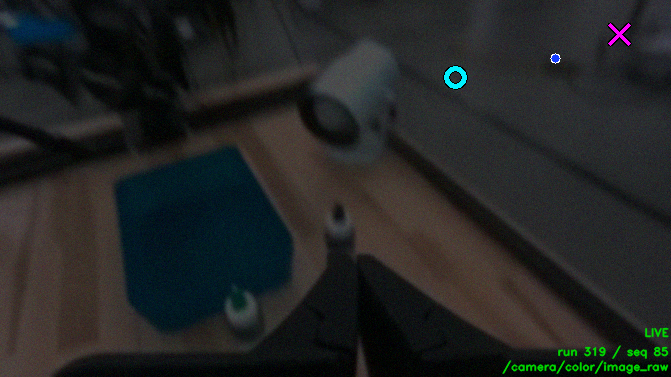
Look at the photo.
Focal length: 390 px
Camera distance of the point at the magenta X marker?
Around 2.95 m.
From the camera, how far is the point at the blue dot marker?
Around 3.02 m.
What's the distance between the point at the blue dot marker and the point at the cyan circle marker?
Around 0.75 m.
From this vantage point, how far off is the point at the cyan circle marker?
Around 3.06 m.
